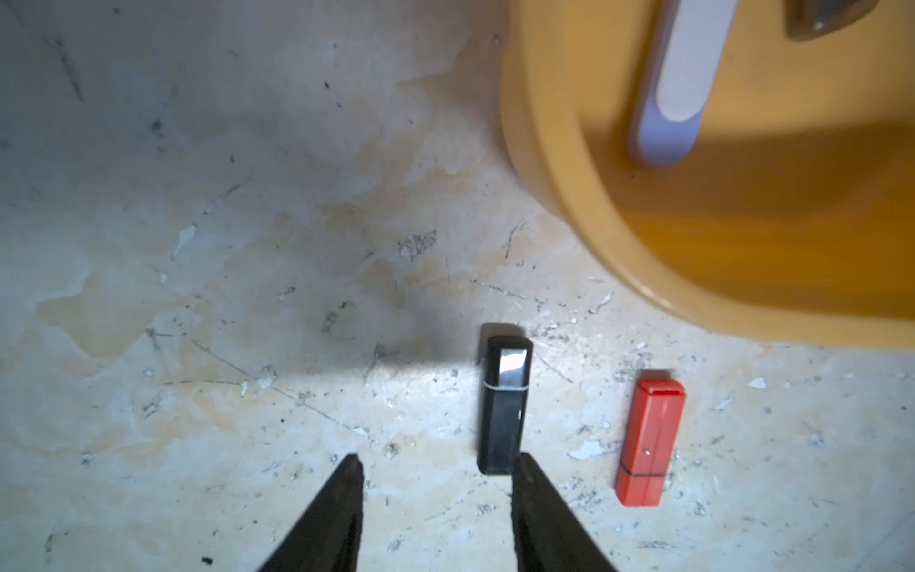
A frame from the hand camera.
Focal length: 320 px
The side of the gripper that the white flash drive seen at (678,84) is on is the right.
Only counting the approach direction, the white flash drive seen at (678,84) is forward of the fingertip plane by 5.1 centimetres.
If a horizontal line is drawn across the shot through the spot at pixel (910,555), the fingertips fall above it.
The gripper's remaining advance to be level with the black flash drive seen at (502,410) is 2.9 centimetres.
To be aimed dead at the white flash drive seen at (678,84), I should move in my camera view up.
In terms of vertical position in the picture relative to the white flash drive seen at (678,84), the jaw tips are further down.
